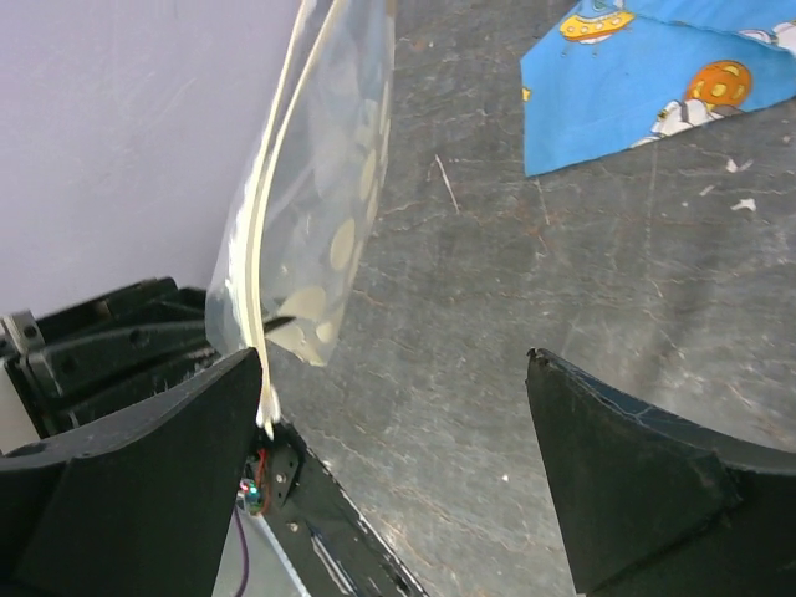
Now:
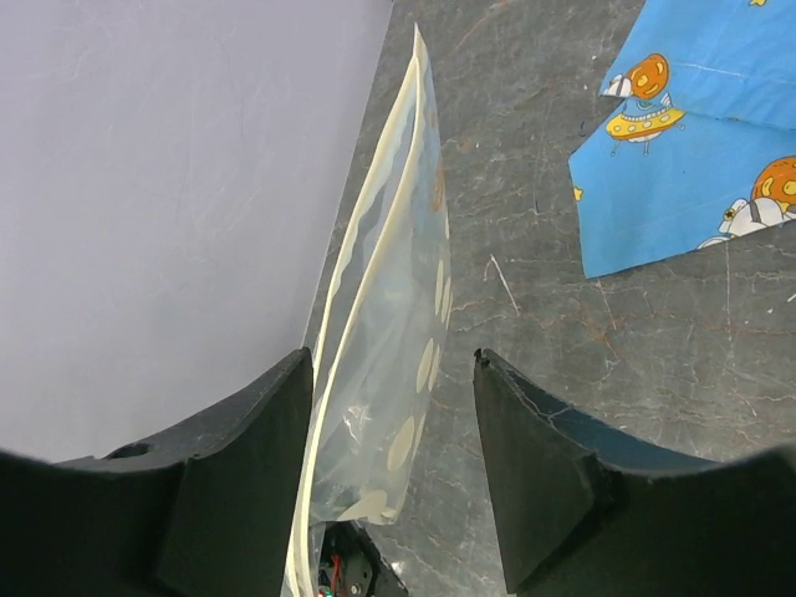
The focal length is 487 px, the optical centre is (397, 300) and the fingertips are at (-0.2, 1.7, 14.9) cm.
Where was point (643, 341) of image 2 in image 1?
[572, 234]
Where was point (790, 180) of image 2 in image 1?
[718, 83]
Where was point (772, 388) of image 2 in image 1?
[678, 272]
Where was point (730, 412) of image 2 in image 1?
[640, 294]
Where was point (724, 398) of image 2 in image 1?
[637, 283]
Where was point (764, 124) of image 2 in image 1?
[704, 28]
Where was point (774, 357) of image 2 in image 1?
[683, 245]
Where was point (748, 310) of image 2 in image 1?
[666, 204]
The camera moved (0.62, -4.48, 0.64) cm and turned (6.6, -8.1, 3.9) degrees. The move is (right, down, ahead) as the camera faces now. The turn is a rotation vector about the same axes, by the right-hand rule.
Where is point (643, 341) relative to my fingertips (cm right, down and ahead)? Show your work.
In image 1: (572, 234)
Lens distortion: small
With the camera's turn undone = (572, 234) rotated by (-6.6, 8.1, -3.9) degrees = (649, 273)
Parallax in y = 273 - 341 = -68 px
Pixels from centre = 273 - 300 = -27 px
Depth = (focal length · move down - pixels from centre · move ahead) / parallax = (487 · (-4.48) - (-27) · 0.64) / (-68) = (-2181.76 - (-17.28)) / (-68) = -2164.48 / (-68) = 31.8 cm
Right of the camera = (x - centre x) · depth / focal length = (643 - 397) · 31.8 / 487 = 16.1 cm
Down from the camera = (y - centre y) · depth / focal length = (341 - 300) · 31.8 / 487 = 2.7 cm
From the fingertips = (right, down, depth) - fingertips = (16.1, 2.7, 31.8) - (-0.2, 1.7, 14.9) = (16.3, 1.0, 16.9) cm
Between the fingers? no
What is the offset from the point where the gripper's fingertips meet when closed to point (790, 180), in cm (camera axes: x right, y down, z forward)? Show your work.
In image 1: (718, 83)
Lens distortion: small
With the camera's turn undone = (718, 83) rotated by (-6.6, 8.1, -3.9) degrees = (793, 104)
Parallax in y = 104 - 180 = -76 px
Pixels from centre = 104 - 300 = -196 px
Depth = (focal length · move down - pixels from centre · move ahead) / parallax = (487 · (-4.48) - (-196) · 0.64) / (-76) = (-2181.76 - (-125.44)) / (-76) = -2056.32 / (-76) = 27.1 cm
Right of the camera ≈ 22.1 cm
Down from the camera ≈ -6.7 cm
From the fingertips = (right, down, depth) - fingertips = (22.1, -6.7, 27.1) - (-0.2, 1.7, 14.9) = (22.3, -8.4, 12.2) cm
Between the fingers? no
